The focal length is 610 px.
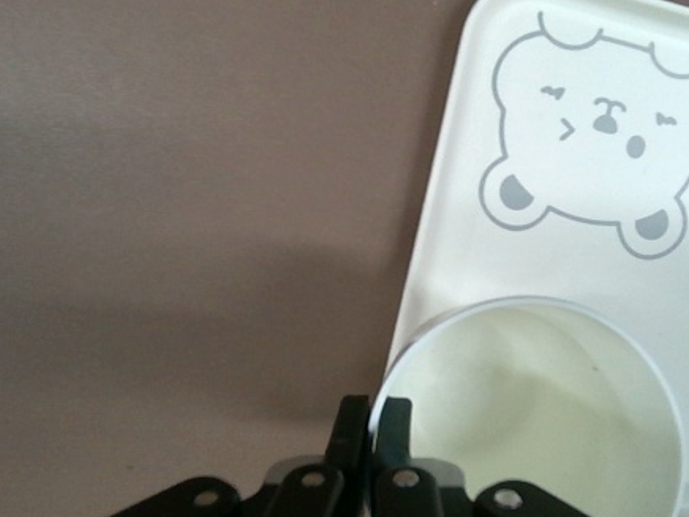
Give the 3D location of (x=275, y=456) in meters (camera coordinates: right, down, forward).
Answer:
(-0.028, 0.083, 0.269)

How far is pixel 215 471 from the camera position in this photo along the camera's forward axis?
0.886 feet

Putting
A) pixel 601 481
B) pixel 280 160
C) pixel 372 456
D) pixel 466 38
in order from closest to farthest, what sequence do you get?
pixel 372 456, pixel 601 481, pixel 466 38, pixel 280 160

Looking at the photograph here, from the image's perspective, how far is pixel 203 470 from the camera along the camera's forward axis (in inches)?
10.64

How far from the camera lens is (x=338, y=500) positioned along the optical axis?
4.67 inches

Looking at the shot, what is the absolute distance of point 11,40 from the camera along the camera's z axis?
24.6 cm

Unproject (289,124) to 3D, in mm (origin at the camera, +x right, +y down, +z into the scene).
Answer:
(-22, -55, 250)

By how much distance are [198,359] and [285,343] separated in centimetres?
3.6

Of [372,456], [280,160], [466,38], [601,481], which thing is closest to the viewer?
[372,456]

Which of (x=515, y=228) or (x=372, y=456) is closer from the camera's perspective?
(x=372, y=456)

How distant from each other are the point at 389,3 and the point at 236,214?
106 millimetres

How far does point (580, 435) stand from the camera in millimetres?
197

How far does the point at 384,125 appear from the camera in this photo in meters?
0.249

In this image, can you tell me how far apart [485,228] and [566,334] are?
6.5 cm

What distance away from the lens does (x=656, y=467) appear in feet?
0.543

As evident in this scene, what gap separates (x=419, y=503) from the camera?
0.369 feet

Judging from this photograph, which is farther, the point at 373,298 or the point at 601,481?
the point at 373,298

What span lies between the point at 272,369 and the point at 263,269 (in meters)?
0.042

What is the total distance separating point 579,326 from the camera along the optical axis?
7.35 inches

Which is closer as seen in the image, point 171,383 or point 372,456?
point 372,456

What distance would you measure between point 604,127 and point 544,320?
0.096 meters

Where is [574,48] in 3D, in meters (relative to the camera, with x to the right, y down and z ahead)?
(0.095, -0.087, 0.241)

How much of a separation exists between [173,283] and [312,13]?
12.3cm
